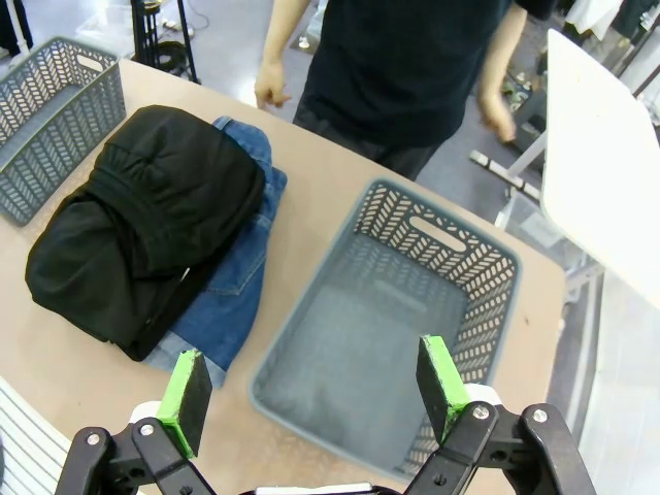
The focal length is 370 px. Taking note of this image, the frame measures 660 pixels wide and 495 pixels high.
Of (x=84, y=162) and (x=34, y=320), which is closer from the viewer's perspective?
(x=34, y=320)

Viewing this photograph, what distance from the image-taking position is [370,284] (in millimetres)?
515

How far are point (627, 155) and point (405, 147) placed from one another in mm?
804

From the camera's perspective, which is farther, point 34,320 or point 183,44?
point 183,44

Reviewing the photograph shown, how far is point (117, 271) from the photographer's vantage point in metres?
0.347

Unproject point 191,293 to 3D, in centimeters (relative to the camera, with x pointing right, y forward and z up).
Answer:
(-16.0, 41.4, -4.3)

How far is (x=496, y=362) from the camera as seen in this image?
14.55 inches

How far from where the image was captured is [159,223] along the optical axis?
361mm

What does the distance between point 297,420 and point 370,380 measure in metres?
0.106

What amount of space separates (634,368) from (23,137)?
2.165 m

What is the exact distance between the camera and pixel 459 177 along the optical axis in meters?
1.836

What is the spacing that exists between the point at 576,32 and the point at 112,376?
2.825 meters

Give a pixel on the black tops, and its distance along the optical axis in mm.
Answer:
(145,228), 357 mm

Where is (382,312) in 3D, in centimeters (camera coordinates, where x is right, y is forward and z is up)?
(7.1, 50.1, -7.6)

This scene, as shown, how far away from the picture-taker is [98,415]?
37.4 centimetres

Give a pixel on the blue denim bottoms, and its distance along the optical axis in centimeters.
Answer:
[232, 290], 44.5 centimeters

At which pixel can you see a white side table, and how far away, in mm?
[603, 155], 840 mm

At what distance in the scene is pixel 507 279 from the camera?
443 mm

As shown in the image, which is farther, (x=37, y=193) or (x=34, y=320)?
(x=37, y=193)

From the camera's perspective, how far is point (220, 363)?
0.415 meters
